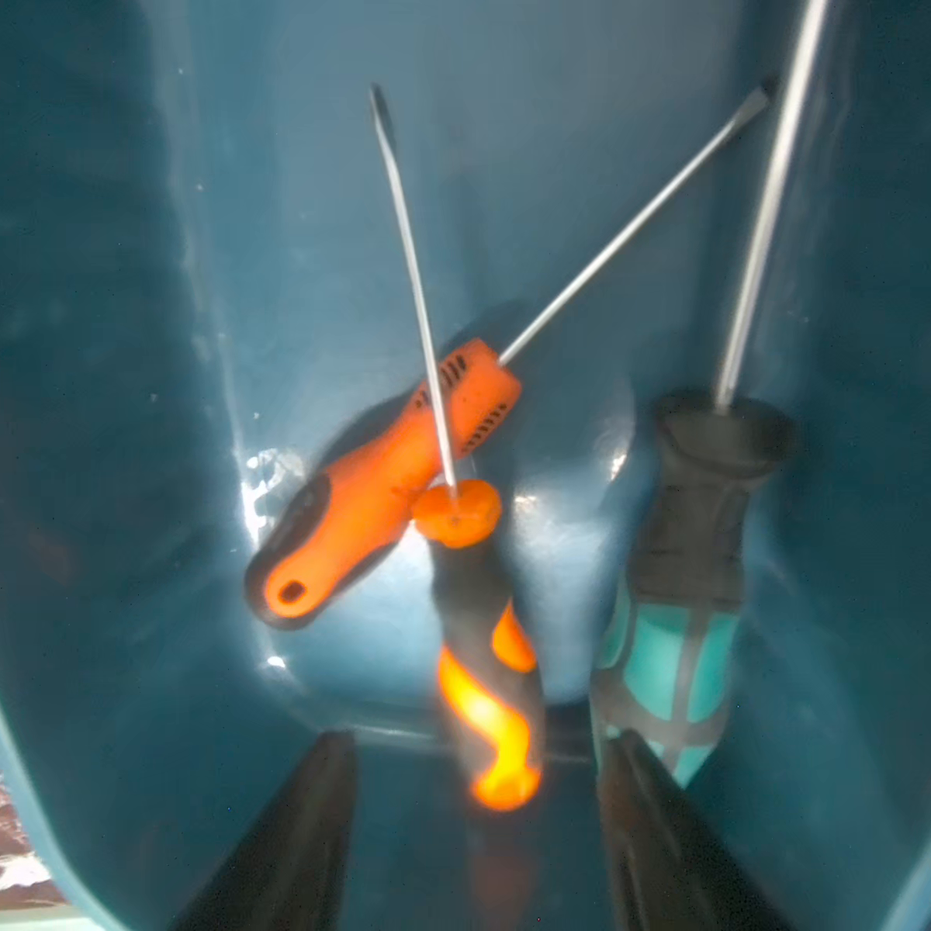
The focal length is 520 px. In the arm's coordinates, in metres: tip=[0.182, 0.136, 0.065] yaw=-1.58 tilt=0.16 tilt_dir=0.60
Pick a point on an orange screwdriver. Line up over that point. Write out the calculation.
Orange screwdriver: at (490, 667)
Going straight down, the gripper lands at: (492, 634)
Offset right in the image: about 0.000 m
Offset up in the image: about -0.008 m
Image right, in the arm's axes = (cos(yaw), sin(yaw)) = (cos(-1.58), sin(-1.58)) = (-0.009, -1.000)
Image up, in the arm's axes = (-sin(yaw), cos(yaw)) = (1.000, -0.009)
Move = offset right * image right + offset up * image up = 0.000 * (-0.009, -1.000) + (-0.008) * (1.000, -0.009) = (-0.008, 0.000) m
Goal = tip + move = (0.182, 0.136) + (-0.008, 0.000) = (0.174, 0.136) m
Distance to move = sqrt((-0.008)^2 + 0.000^2) = 0.008 m
Already lined up (within 0.02 m)? 0.008 < 0.02, so yes
